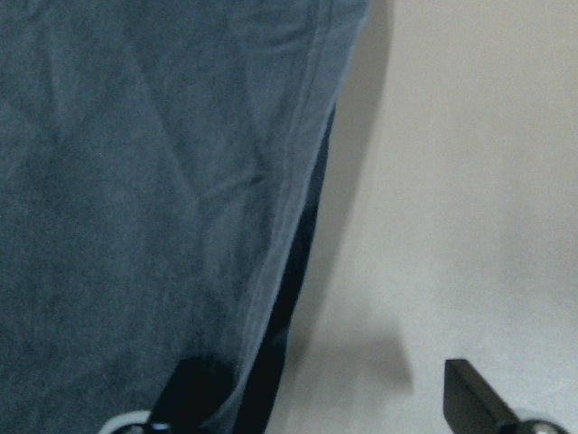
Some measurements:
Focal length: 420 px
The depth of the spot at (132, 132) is 17 cm.
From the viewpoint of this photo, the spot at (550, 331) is 17 cm away.
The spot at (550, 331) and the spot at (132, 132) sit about 19 cm from each other.
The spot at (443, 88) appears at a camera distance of 19 cm.
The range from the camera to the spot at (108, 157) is 17 cm.
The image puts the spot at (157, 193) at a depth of 16 cm.
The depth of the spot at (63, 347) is 15 cm.
